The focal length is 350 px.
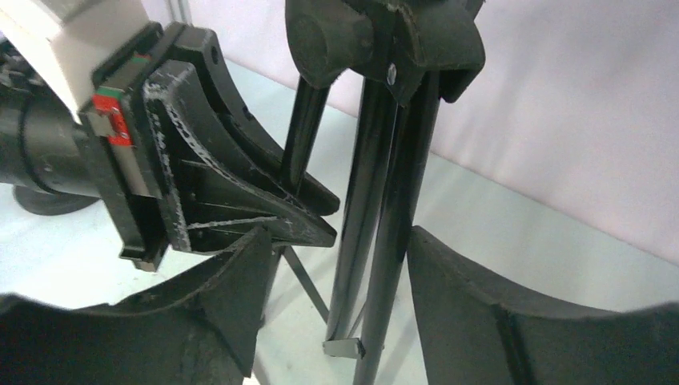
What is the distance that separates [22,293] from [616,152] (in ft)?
2.209

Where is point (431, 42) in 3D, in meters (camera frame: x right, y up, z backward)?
(0.025, 0.042, -0.096)

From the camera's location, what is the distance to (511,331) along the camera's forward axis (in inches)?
2.37

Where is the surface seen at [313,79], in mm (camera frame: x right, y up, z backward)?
(-10, 39, -118)

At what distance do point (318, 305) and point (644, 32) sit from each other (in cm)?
42.3

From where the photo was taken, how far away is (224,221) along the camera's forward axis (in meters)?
0.175

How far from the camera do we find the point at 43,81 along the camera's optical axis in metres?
0.143

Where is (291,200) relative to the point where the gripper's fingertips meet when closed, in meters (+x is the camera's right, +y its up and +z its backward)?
(-0.025, 0.013, -0.028)

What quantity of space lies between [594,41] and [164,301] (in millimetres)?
459

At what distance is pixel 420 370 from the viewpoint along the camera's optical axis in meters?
0.330

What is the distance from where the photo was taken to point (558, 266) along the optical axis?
42.4 centimetres

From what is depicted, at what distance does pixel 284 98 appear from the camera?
63.4 cm

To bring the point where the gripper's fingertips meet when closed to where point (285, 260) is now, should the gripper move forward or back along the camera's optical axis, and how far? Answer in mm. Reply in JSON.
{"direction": "forward", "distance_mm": 248}

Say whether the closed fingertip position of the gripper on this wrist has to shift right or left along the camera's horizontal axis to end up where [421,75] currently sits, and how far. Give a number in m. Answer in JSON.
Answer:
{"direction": "right", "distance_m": 0.024}

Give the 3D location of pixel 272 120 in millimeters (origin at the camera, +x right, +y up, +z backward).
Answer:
(-118, 121, -584)

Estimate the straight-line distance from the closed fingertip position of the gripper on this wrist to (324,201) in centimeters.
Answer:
5.2

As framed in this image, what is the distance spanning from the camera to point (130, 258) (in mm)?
162

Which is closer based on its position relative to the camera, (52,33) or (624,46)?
(52,33)

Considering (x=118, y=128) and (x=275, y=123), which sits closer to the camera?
(x=118, y=128)

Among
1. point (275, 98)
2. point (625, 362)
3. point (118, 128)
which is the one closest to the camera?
point (625, 362)

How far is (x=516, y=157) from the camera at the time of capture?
48.1 centimetres

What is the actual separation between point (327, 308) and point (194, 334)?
301 millimetres

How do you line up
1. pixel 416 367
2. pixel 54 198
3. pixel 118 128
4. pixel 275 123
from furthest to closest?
pixel 275 123 > pixel 54 198 > pixel 416 367 > pixel 118 128

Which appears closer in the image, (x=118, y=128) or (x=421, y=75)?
(x=421, y=75)

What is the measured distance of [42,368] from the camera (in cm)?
3.9

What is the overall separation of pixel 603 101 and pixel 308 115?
1.308 feet

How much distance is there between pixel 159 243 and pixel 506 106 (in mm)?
438
